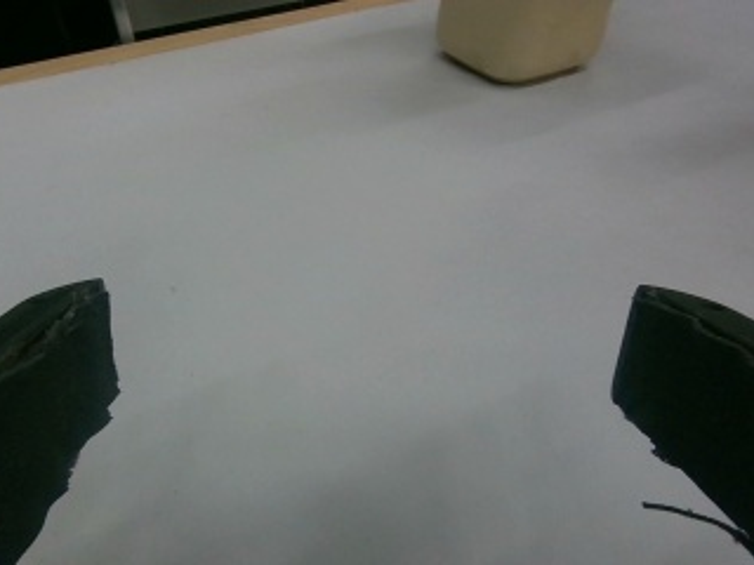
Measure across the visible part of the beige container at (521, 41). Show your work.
Actual size ≈ 9.7 cm
Opposite edges: (439, 41), (602, 41)
Size in pixels = 602 − 439 = 163 px
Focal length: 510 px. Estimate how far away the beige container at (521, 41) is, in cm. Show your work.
Depth = focal length × actual size / size in pixels = 510 × 9.7 / 163 = 30.3 cm
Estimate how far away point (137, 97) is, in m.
0.317
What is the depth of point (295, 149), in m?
0.265
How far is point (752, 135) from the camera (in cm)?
26.0
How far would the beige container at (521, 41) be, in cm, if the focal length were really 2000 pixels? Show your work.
Depth = focal length × actual size / size in pixels = 2000 × 9.7 / 163 = 119.0 cm
